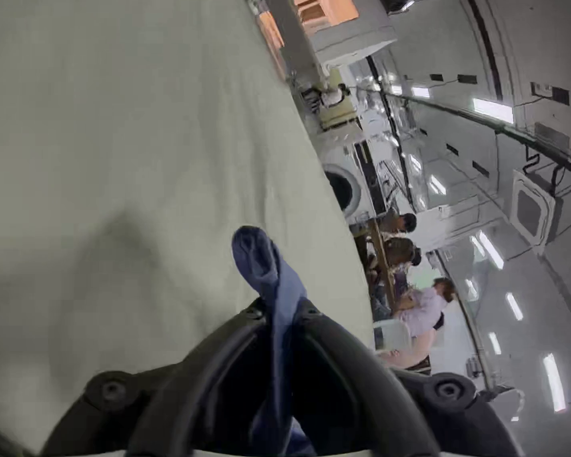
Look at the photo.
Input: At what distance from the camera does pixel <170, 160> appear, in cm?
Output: Maybe 16.7 cm.
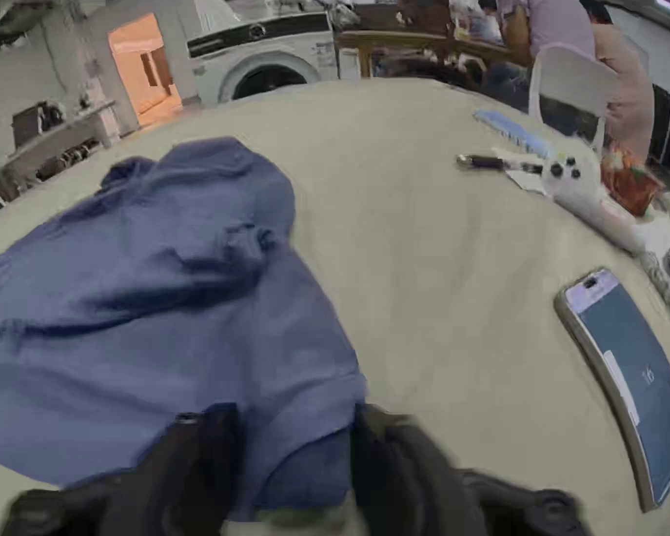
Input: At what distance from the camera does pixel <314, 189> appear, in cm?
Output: Maybe 22.0 cm.
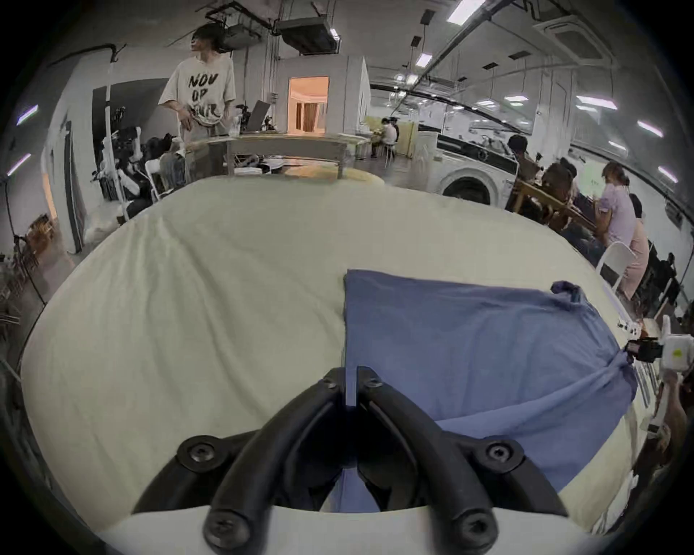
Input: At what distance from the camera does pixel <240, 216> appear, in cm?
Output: Maybe 41.9 cm.
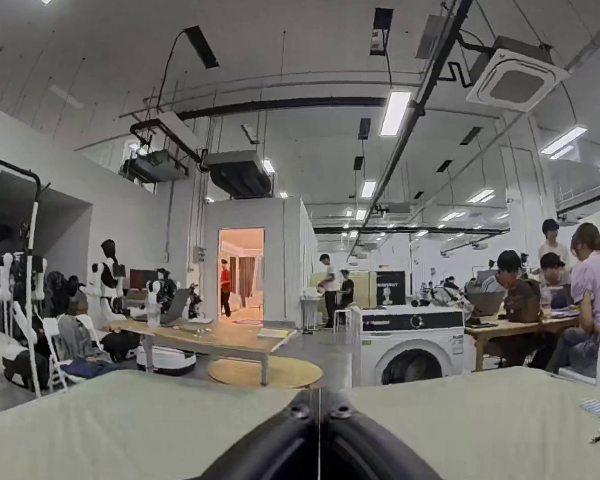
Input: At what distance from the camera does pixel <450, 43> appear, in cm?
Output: Maybe 248.3 cm.
